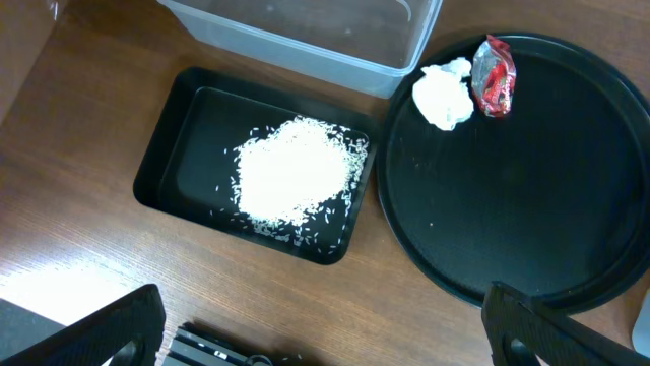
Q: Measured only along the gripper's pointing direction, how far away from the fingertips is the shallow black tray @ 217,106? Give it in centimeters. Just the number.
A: 37.8
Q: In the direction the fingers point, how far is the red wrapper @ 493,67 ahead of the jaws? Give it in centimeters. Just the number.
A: 35.6
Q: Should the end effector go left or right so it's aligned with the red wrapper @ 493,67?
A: right
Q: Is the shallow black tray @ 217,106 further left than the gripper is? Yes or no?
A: Yes.
